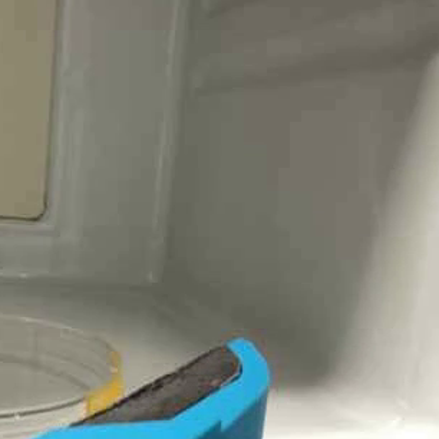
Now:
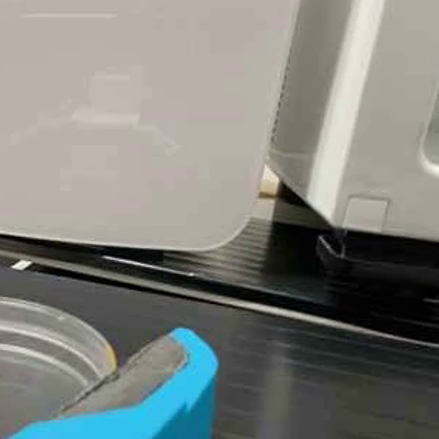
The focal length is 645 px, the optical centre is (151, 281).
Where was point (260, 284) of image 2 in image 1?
out of view
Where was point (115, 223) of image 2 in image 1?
out of view
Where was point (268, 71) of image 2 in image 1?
out of view
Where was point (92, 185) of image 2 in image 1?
out of view
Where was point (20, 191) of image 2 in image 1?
out of view
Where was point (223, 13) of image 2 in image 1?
out of view
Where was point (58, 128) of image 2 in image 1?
out of view
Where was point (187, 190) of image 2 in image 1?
out of view
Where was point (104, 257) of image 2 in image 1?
out of view
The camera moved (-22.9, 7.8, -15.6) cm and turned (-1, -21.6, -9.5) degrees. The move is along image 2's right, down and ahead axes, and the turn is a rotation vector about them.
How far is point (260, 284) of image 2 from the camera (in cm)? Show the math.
Match in image 1: out of view, so can't triangulate
Estimated depth ~ 34.7 cm
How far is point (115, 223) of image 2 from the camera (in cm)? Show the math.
Match in image 1: out of view, so can't triangulate
Estimated depth ~ 35.7 cm
